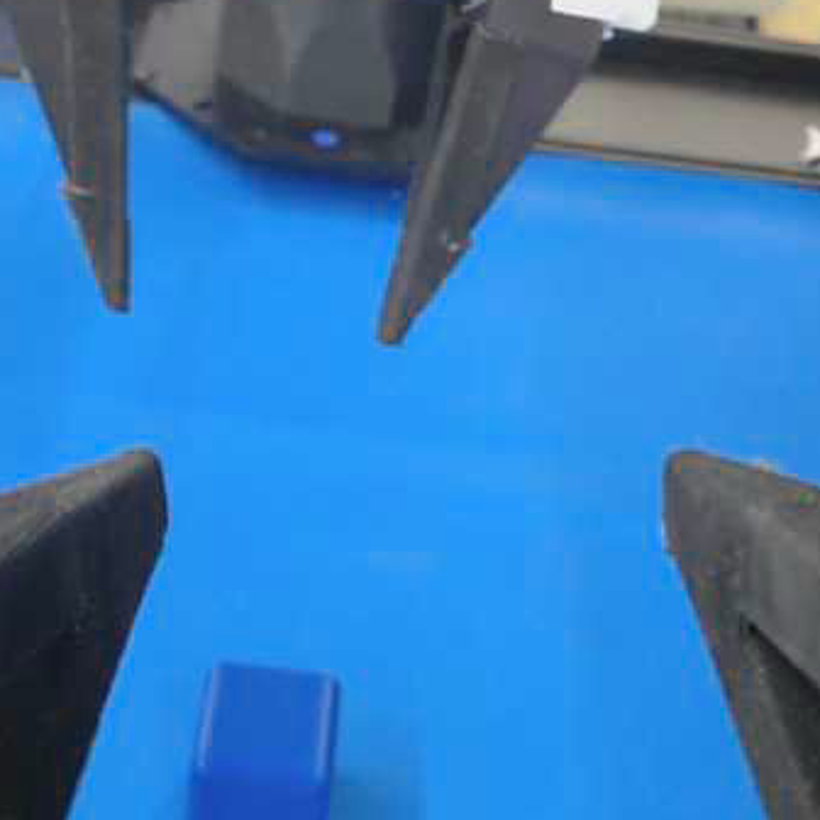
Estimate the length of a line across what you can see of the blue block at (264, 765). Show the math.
True size ≈ 3.6 cm
Edge pixels: (196, 758), (332, 773)
Apparent size = √((332 − 196)² + (773 − 758)²) = 137 px
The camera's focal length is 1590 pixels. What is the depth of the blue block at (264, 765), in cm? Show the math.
Distance = focal length × true size ÷ apparent size = 1590 × 3.6 ÷ 137 = 41.8 cm
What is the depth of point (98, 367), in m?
0.590
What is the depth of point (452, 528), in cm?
55.7
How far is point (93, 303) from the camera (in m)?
0.618
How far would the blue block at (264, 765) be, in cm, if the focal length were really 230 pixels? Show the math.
Distance = focal length × true size ÷ apparent size = 230 × 3.6 ÷ 137 = 6.0 cm
